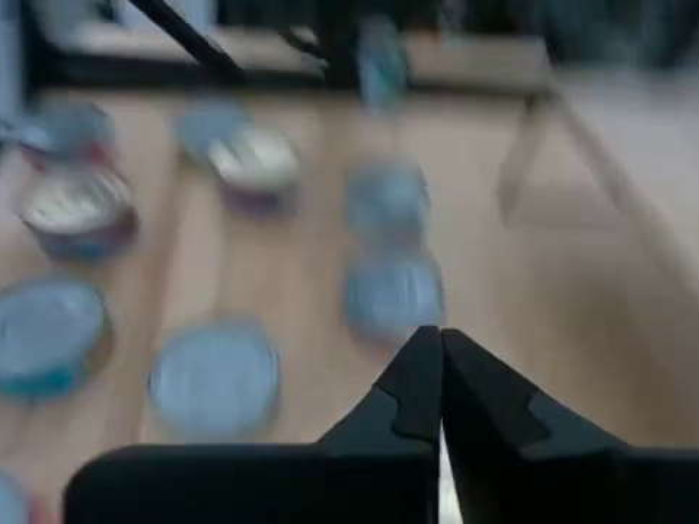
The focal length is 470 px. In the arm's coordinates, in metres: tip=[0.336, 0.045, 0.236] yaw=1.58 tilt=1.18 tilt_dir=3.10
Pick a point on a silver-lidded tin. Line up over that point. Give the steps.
Silver-lidded tin: at (217, 368)
Where the gripper would land: below the image
Offset right in the image ~ -0.113 m
Offset up in the image ~ 0.122 m
Image right, in the arm's axes = (cos(yaw), sin(yaw)) = (cos(1.58), sin(1.58)) = (-0.009, 1.000)
Image up, in the arm's axes = (-sin(yaw), cos(yaw)) = (-1.000, -0.009)
Move = offset right * image right + offset up * image up = -0.113 * (-0.009, 1.000) + 0.122 * (-1.000, -0.009) = (-0.121, -0.114) m
New position = tip + move = (0.336, 0.045) + (-0.121, -0.114) = (0.215, -0.069) m
Distance to move = sqrt((-0.121)**2 + (-0.114)**2) = 0.166 m
Already lined up (within 0.02 m)? 0.166 >= 0.02, so no
